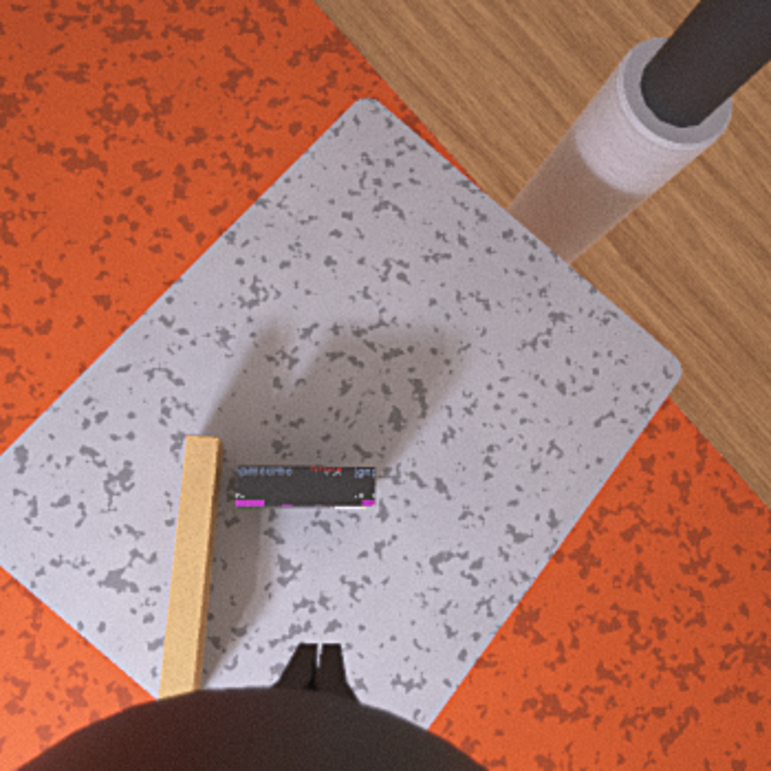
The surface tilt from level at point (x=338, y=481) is 0°.
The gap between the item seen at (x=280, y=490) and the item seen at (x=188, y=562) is 1 cm.
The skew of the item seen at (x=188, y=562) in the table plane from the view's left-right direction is 87°.
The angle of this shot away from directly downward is 15°.
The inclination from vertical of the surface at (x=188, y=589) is 90°.
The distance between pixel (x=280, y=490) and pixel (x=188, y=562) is 6 cm.
